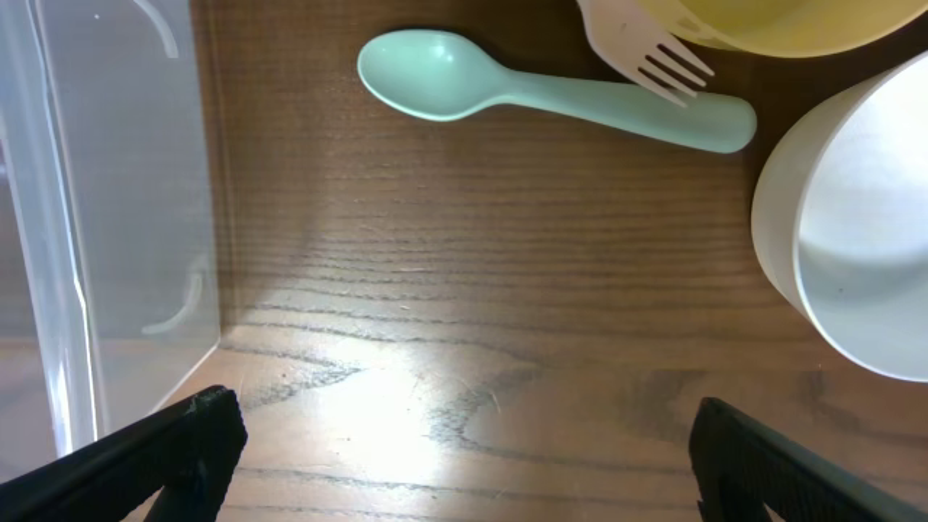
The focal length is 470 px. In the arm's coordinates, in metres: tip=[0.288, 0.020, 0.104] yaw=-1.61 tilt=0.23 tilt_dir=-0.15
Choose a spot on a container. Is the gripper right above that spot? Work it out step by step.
Container: at (102, 108)
Where the gripper would land: (453, 285)
Offset right in the picture ≈ -0.145 m
Offset up in the picture ≈ 0.075 m
Picture right, in the arm's axes = (cos(yaw), sin(yaw)) = (cos(-1.61), sin(-1.61)) = (-0.039, -0.999)
Picture up, in the arm's axes = (-sin(yaw), cos(yaw)) = (0.999, -0.039)
Move = offset right × picture right + offset up × picture up = -0.145 × (-0.039, -0.999) + 0.075 × (0.999, -0.039) = (0.081, 0.142) m
New position = tip + move = (0.288, 0.020) + (0.081, 0.142) = (0.369, 0.162) m
Length of the move = √(0.081² + 0.142²) = 0.163 m
Lined up (within 0.02 m)? 0.163 ≥ 0.02, so no
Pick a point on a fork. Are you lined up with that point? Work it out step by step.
Fork: at (627, 35)
Where the gripper would land: (453, 285)
Offset right in the picture ≈ 0.067 m
Offset up in the picture ≈ 0.103 m
Picture right, in the arm's axes = (cos(yaw), sin(yaw)) = (cos(-1.61), sin(-1.61)) = (-0.039, -0.999)
Picture up, in the arm's axes = (-sin(yaw), cos(yaw)) = (0.999, -0.039)
Move = offset right × picture right + offset up × picture up = 0.067 × (-0.039, -0.999) + 0.103 × (0.999, -0.039) = (0.100, -0.071) m
New position = tip + move = (0.288, 0.020) + (0.100, -0.071) = (0.388, -0.051) m
Length of the move = √(0.100² + (-0.071)²) = 0.123 m
Lined up (within 0.02 m)? 0.123 ≥ 0.02, so no
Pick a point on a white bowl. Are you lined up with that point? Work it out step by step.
White bowl: at (838, 215)
Where the gripper would land: (453, 285)
Offset right in the picture ≈ 0.167 m
Offset up in the picture ≈ 0.033 m
Picture right, in the arm's axes = (cos(yaw), sin(yaw)) = (cos(-1.61), sin(-1.61)) = (-0.039, -0.999)
Picture up, in the arm's axes = (-sin(yaw), cos(yaw)) = (0.999, -0.039)
Move = offset right × picture right + offset up × picture up = 0.167 × (-0.039, -0.999) + 0.033 × (0.999, -0.039) = (0.026, -0.168) m
New position = tip + move = (0.288, 0.020) + (0.026, -0.168) = (0.314, -0.148) m
Length of the move = √(0.026² + (-0.168)²) = 0.170 m
Lined up (within 0.02 m)? 0.170 ≥ 0.02, so no
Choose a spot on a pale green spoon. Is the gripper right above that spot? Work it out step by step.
Pale green spoon: at (427, 71)
Where the gripper would land: (453, 285)
Offset right in the picture ≈ -0.010 m
Offset up in the picture ≈ 0.088 m
Picture right, in the arm's axes = (cos(yaw), sin(yaw)) = (cos(-1.61), sin(-1.61)) = (-0.039, -0.999)
Picture up, in the arm's axes = (-sin(yaw), cos(yaw)) = (0.999, -0.039)
Move = offset right × picture right + offset up × picture up = -0.010 × (-0.039, -0.999) + 0.088 × (0.999, -0.039) = (0.088, 0.007) m
New position = tip + move = (0.288, 0.020) + (0.088, 0.007) = (0.376, 0.027) m
Length of the move = √(0.088² + 0.007²) = 0.088 m
Lined up (within 0.02 m)? 0.088 ≥ 0.02, so no
